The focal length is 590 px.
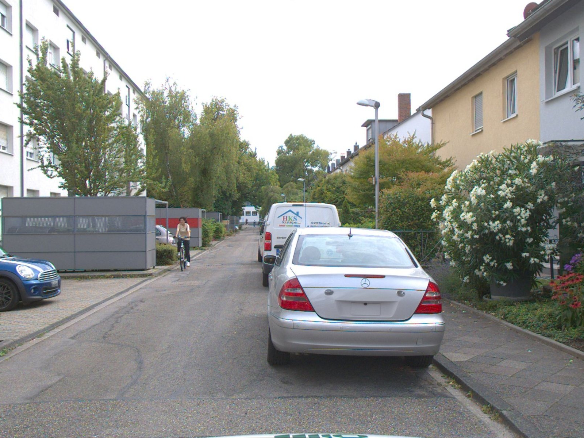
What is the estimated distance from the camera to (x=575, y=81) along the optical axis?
48.3ft

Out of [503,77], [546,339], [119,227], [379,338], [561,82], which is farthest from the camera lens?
[119,227]

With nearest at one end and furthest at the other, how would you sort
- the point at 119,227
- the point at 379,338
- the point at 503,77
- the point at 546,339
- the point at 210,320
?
1. the point at 379,338
2. the point at 546,339
3. the point at 210,320
4. the point at 503,77
5. the point at 119,227

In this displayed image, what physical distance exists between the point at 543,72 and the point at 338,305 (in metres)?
12.0

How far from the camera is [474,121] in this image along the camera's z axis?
65.6 ft

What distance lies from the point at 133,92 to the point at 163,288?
45.0 meters

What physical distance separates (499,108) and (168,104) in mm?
36300

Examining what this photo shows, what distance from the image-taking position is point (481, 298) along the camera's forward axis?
951cm

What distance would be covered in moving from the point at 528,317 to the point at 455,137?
14746mm

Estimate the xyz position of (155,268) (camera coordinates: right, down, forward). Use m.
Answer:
(-4.67, 1.62, 20.12)

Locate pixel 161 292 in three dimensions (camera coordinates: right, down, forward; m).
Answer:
(-2.99, 1.61, 13.52)

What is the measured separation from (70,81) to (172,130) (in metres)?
24.4

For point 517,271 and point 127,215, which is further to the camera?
point 127,215

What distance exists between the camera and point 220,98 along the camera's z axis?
220 ft

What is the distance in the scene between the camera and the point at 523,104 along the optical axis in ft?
52.8

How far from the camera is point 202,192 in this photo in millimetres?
50685

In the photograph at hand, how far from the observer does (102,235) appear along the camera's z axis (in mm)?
18755

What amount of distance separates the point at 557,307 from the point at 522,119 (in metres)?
9.56

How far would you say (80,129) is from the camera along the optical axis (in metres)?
22.1

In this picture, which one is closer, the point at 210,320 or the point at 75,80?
the point at 210,320

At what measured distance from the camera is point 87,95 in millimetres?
22751

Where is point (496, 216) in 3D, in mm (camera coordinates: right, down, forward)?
(3222, -28, 9278)

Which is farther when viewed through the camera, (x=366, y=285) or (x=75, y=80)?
(x=75, y=80)
